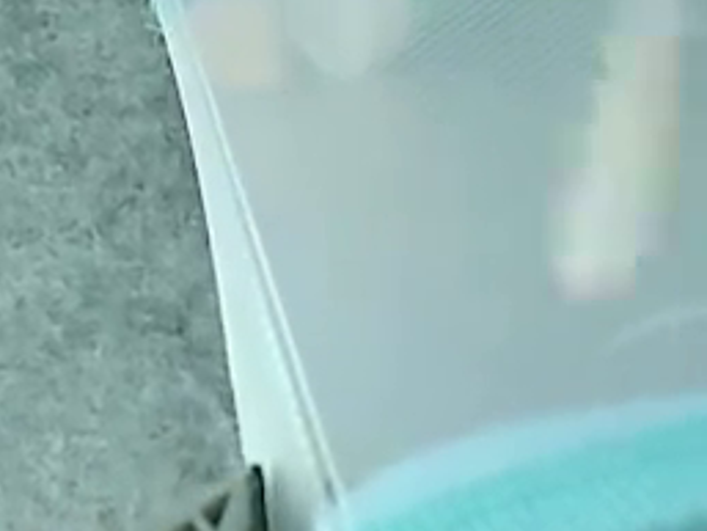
What distance separates point [185, 389] from the camera, in centimeters? Number only. 26
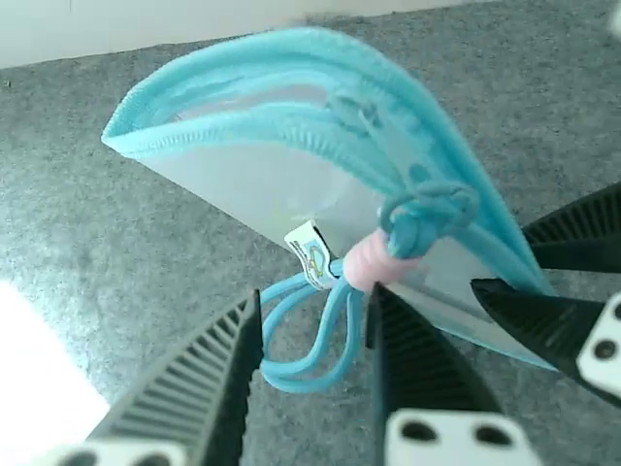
What distance separates point [602, 81] from the camera, in centimeters? Number only. 33
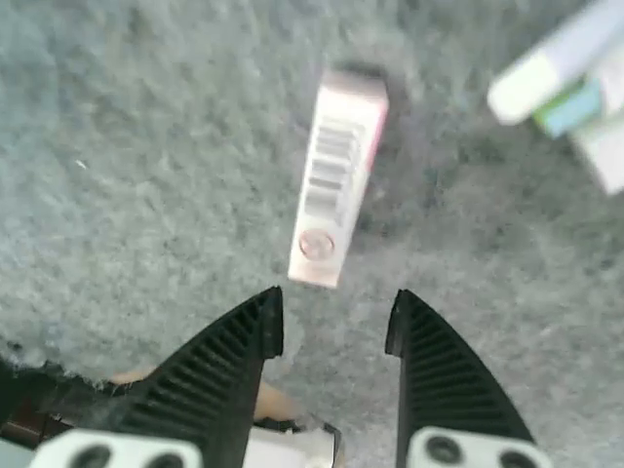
What distance separates the grey bench at [118, 146] from the camera, in centimeters? Number only. 13
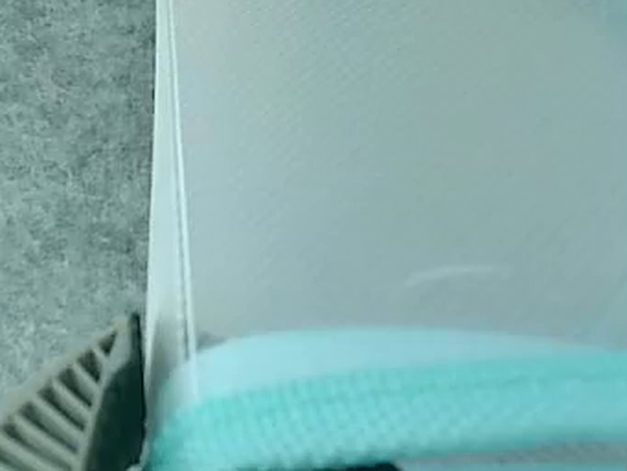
What distance separates the pouch at [445, 122] from the camera, in centimeters? Number only. 19
